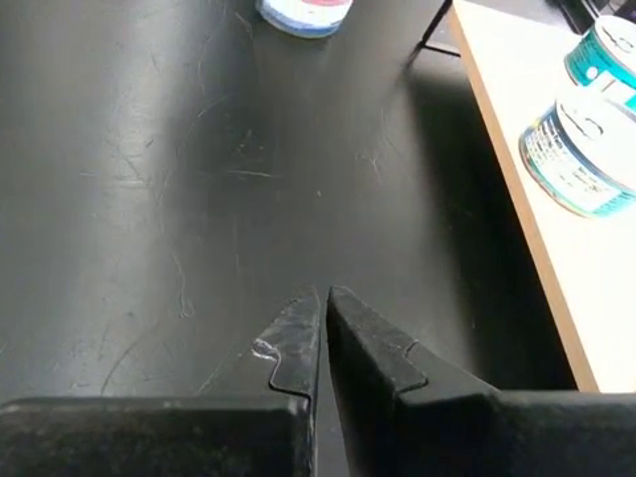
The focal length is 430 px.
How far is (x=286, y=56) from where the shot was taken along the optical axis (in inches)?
13.18

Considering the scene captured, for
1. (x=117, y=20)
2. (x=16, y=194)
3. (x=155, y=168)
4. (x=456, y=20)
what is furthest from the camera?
(x=456, y=20)

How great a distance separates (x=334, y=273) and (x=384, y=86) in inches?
7.28

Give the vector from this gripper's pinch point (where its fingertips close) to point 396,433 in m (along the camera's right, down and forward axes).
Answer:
(0.007, 0.009, -0.050)

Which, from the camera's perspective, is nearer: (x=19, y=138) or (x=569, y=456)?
(x=569, y=456)

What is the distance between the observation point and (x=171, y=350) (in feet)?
0.65

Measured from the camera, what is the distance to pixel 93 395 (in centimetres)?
17.9

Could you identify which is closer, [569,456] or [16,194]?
[569,456]

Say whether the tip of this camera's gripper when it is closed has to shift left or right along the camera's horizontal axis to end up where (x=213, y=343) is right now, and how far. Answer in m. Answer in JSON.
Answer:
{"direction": "left", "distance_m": 0.054}

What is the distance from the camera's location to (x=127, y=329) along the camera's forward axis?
0.20 m

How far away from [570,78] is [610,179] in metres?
0.16

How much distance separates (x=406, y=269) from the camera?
27.1cm

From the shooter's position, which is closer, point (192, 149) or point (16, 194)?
point (16, 194)

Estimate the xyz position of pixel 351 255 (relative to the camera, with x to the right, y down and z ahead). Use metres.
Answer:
(0.020, 0.010, 0.261)

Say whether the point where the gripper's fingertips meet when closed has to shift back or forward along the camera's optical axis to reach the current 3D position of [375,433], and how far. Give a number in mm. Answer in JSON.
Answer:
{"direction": "back", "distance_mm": 41}

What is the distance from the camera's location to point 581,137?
10.55 inches

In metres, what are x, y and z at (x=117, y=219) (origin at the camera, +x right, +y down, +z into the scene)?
(-0.106, -0.010, 0.221)

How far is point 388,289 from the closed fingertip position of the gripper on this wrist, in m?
0.15

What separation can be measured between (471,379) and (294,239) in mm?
193

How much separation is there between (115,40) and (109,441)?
0.32 metres

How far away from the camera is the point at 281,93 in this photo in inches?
12.26

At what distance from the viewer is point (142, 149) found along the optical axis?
248 mm

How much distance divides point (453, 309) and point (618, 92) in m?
0.23

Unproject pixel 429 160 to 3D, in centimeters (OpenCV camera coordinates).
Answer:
(8.3, -5.8, 32.8)

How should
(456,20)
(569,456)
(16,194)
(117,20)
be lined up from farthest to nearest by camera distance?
(456,20), (117,20), (16,194), (569,456)

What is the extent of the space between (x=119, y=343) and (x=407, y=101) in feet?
0.93

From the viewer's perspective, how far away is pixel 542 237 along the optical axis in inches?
10.20
